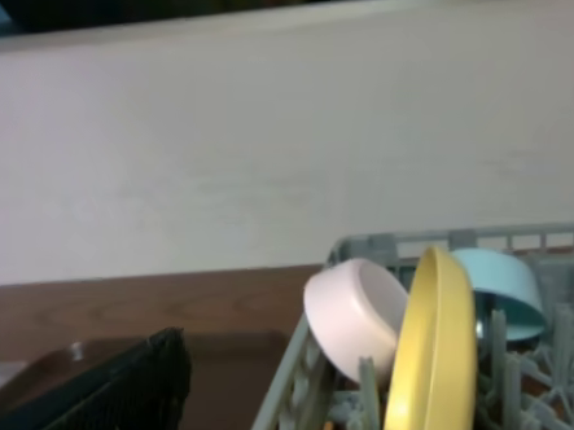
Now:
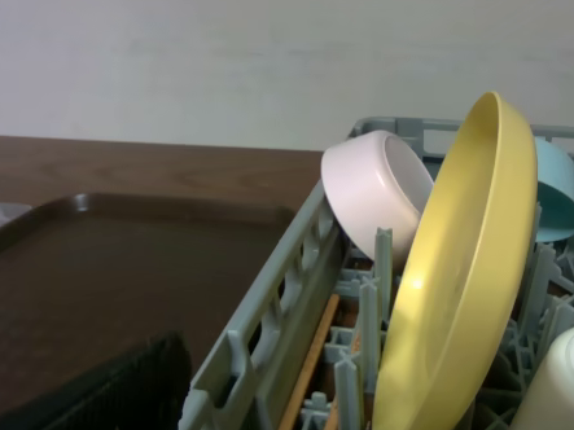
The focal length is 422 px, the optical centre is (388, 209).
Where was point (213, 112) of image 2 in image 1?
[200, 241]
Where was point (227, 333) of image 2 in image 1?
out of view
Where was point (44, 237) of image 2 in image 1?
[41, 394]
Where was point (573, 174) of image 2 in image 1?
[529, 278]
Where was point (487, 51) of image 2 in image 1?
[445, 161]
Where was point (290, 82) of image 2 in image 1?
[271, 207]
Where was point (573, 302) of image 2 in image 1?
[551, 399]
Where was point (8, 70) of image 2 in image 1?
[6, 225]
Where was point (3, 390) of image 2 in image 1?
out of view
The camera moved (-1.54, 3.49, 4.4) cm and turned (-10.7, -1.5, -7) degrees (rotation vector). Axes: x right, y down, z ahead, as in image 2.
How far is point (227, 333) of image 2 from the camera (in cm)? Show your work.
Match in image 1: out of view, so can't triangulate
Depth ≈ 19.5 cm
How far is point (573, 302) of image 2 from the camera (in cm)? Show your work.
Match in image 1: (551, 399)
Lens distortion: small
Corrected for the turn = (551, 399) rotated by (10.7, 1.5, 7) degrees = (534, 330)
Disparity in x = 534 - 573 = -39 px
Pixels from centre = 534 - 388 = 146 px
Depth = (focal length * move right - pixels from centre * move ahead) / disparity = (422 * (-1.54) - 146 * 4.4) / (-39) = (-649.88 - 642.4) / (-39) = -1292.28 / (-39) = 33.1 cm
